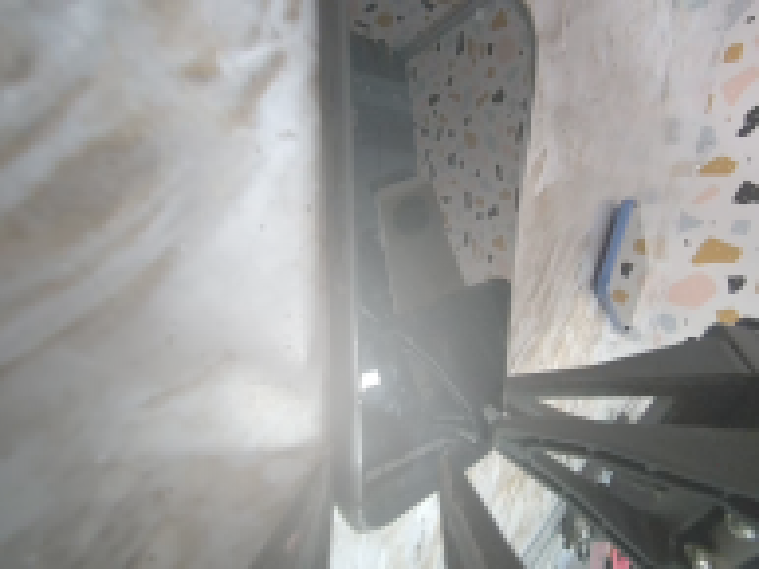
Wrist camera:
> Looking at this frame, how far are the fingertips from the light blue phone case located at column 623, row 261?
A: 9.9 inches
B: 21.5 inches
A
